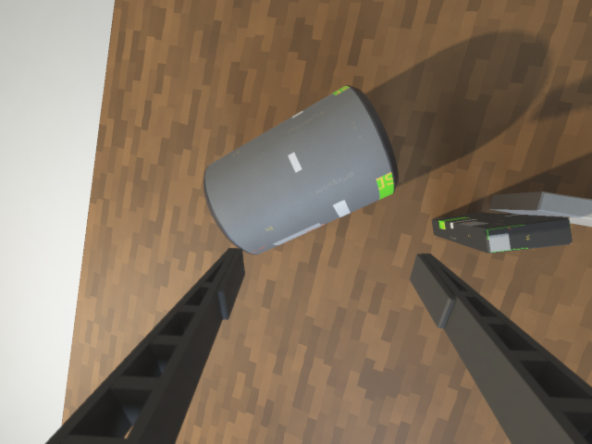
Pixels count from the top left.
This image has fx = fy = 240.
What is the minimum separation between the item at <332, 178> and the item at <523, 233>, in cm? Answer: 4
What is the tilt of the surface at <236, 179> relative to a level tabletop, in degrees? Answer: 14
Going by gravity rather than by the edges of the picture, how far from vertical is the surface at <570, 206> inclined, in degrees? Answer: 90
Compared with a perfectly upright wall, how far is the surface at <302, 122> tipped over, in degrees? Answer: 53
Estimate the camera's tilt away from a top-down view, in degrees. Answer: 12
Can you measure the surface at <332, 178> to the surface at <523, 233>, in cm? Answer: 9
